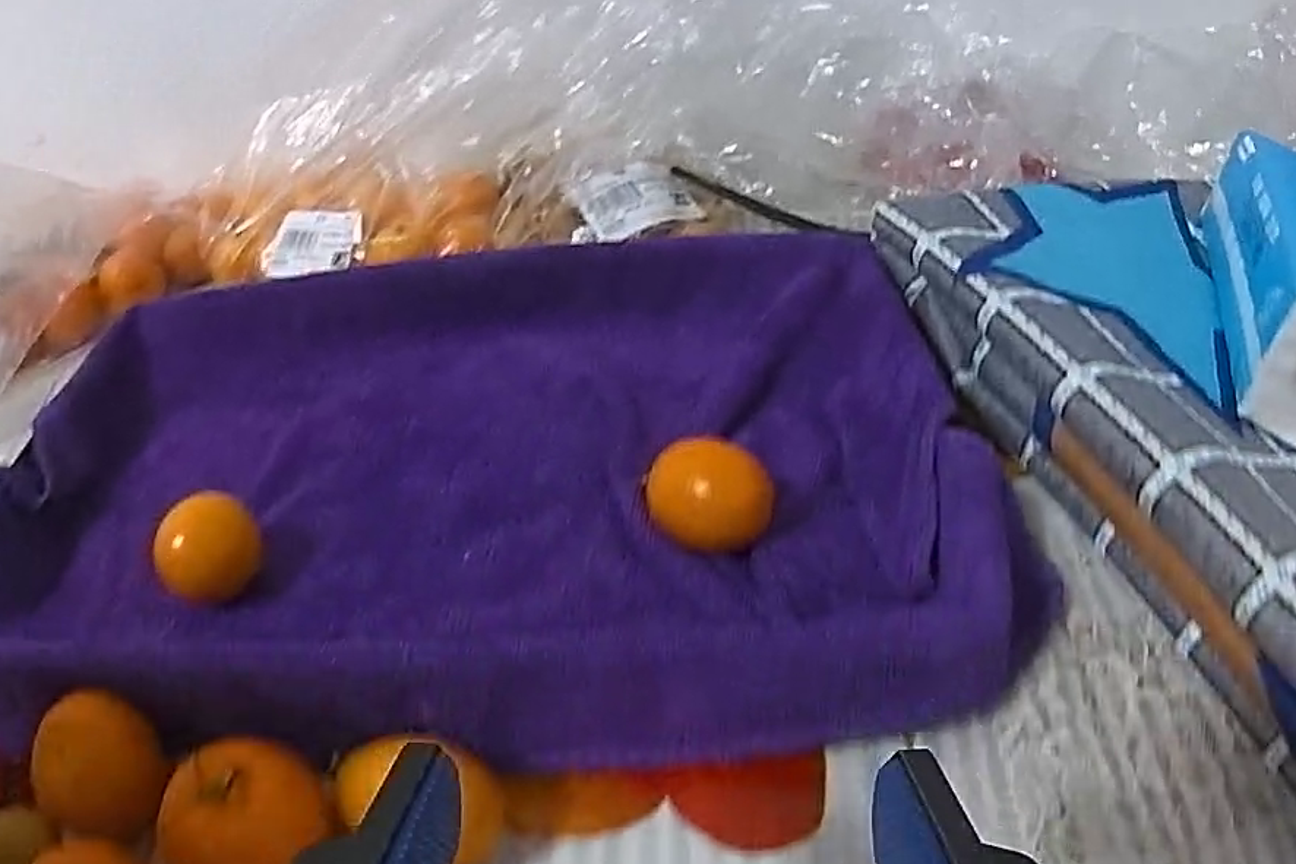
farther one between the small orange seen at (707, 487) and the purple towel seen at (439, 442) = purple towel
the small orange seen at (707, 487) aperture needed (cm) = 4
